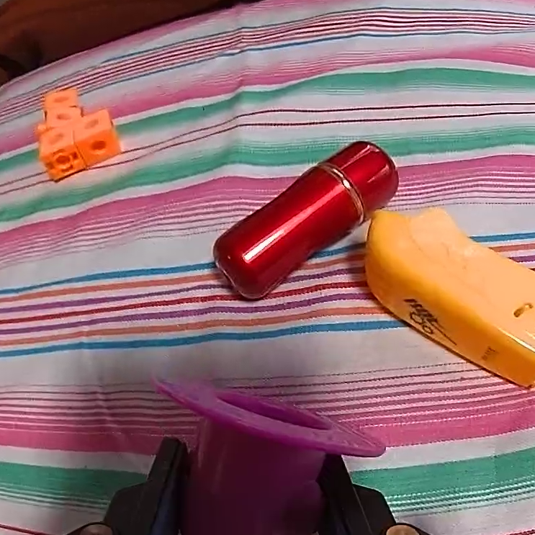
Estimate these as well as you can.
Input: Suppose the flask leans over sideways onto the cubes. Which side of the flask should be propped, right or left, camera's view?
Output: left
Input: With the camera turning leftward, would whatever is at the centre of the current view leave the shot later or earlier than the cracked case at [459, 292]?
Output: later
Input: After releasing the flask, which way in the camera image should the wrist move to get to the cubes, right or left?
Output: left
